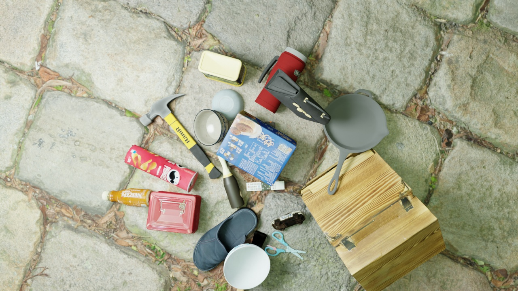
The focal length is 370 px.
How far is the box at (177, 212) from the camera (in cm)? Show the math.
Edge pixels: (148, 208), (199, 214)
True size parallel to the image plane ≈ 16.8 cm
Apparent size = √((199 - 148)² + (214 - 208)²) = 51 px
Depth = focal length · true size / apparent size = 370 · 16.8 / 51 = 121.9 cm
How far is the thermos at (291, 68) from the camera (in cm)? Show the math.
Edge pixels: (297, 50), (260, 105)
True size parallel to the image plane ≈ 20.8 cm
Apparent size = √((297 - 260)² + (105 - 50)²) = 66 px
Depth = focal length · true size / apparent size = 370 · 20.8 / 66 = 116.6 cm
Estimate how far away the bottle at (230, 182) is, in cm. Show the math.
Edge pixels: (221, 157), (238, 208)
True size parallel to the image plane ≈ 17.4 cm
Apparent size = √((238 - 221)² + (208 - 157)²) = 54 px
Depth = focal length · true size / apparent size = 370 · 17.4 / 54 = 119.2 cm
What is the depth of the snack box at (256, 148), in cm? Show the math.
Edge pixels: (227, 131), (285, 164)
True size parallel to the image plane ≈ 20.9 cm
Apparent size = √((285 - 227)² + (164 - 131)²) = 67 px
Depth = focal length · true size / apparent size = 370 · 20.9 / 67 = 115.4 cm
